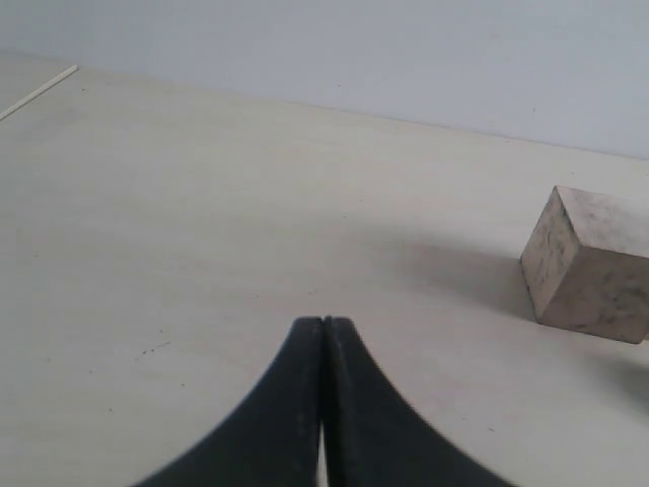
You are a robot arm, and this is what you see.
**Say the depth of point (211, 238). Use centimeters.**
Approx. 41.8 centimeters.

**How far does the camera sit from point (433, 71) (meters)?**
Approx. 0.632 meters.

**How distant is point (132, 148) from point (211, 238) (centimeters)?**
Approx. 17.7 centimeters.

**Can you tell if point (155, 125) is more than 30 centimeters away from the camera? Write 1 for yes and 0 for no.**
1

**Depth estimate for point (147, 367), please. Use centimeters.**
Approx. 31.0 centimeters.

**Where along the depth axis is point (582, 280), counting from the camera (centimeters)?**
Approx. 34.6 centimeters.

